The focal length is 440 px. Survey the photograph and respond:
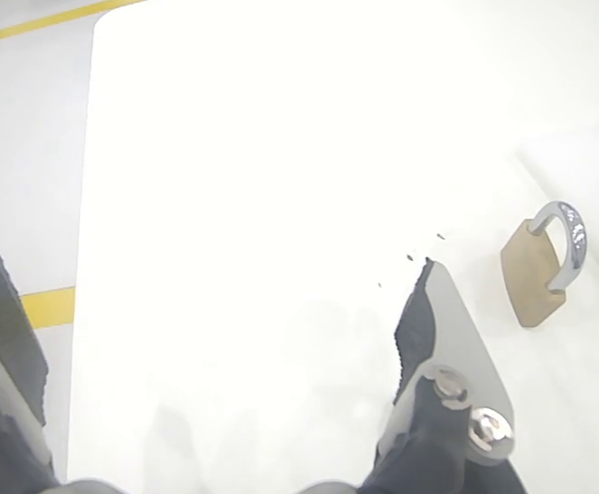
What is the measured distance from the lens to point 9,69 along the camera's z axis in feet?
5.344

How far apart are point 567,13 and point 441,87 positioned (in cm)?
14.0

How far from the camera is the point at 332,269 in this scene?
263 mm

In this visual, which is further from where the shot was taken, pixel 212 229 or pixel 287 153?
pixel 287 153

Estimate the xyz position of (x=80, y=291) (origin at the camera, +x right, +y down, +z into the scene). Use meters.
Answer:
(-0.141, 0.029, 0.260)

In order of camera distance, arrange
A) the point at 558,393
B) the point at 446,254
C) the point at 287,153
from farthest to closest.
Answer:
the point at 287,153
the point at 446,254
the point at 558,393

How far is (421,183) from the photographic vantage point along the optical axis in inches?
11.53

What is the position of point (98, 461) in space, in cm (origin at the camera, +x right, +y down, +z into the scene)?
(-10.3, 11.2, 20.8)

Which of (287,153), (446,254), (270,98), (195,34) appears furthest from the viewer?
(195,34)

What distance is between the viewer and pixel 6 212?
3.976 ft

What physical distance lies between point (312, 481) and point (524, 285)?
0.464 feet

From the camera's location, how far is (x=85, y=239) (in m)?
0.283

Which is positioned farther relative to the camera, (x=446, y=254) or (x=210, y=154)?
(x=210, y=154)

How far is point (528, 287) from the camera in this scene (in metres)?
0.231

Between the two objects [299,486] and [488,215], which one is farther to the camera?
[488,215]

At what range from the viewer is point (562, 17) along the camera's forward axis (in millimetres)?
375

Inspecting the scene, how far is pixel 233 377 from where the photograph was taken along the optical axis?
23.1 cm

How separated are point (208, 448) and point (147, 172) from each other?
0.650ft

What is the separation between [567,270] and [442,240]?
0.075 meters

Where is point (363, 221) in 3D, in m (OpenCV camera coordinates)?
(0.039, -0.016, 0.279)

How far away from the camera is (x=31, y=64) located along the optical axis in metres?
1.636

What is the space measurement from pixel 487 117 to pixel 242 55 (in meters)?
0.203

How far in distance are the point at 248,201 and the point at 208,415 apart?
5.48 inches
